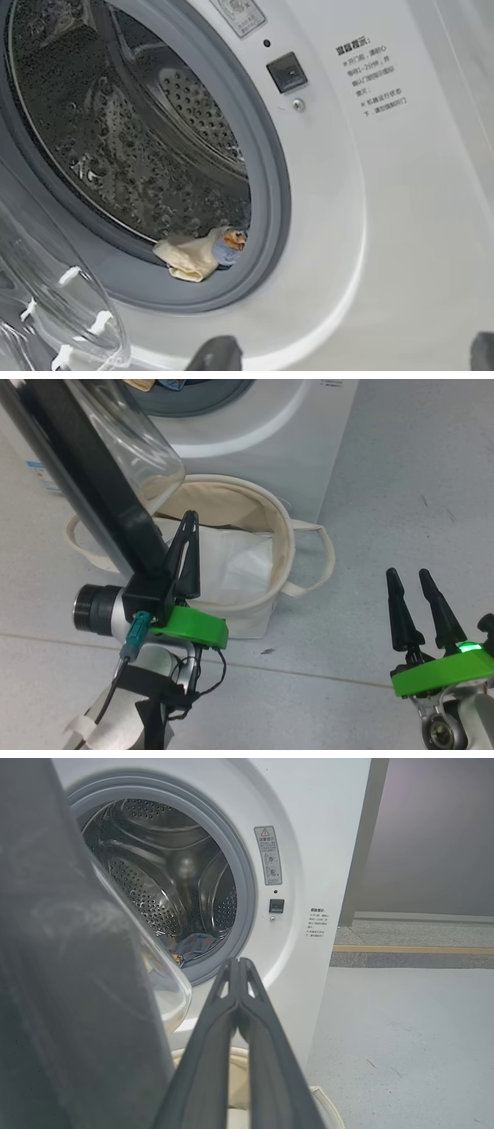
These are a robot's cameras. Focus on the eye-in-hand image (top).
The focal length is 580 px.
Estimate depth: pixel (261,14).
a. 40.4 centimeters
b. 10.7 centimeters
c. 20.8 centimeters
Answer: a.
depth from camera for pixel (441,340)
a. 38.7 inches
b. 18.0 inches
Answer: b.
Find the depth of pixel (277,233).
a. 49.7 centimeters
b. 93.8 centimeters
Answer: a.
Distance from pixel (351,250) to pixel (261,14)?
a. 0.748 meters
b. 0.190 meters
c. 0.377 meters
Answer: b.
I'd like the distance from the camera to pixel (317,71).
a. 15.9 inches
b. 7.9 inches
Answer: a.
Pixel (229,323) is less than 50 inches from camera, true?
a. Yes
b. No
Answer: a.
